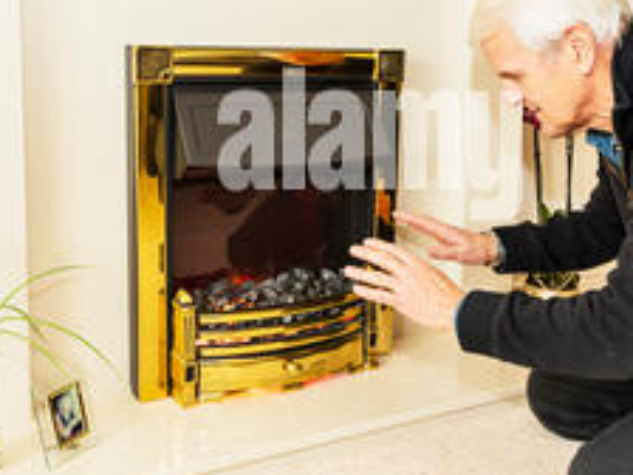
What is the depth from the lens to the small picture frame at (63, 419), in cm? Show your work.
Opposite edges: (53, 389), (68, 461)
Actual size across the line of sight ≈ 13.0 cm
Apparent size = √((68 − 53)² + (461 − 389)²) = 74 px
Focal length ≈ 890 px
Distance from the camera = focal length × actual size / apparent size = 890 × 13.0 / 74 = 156.4 cm
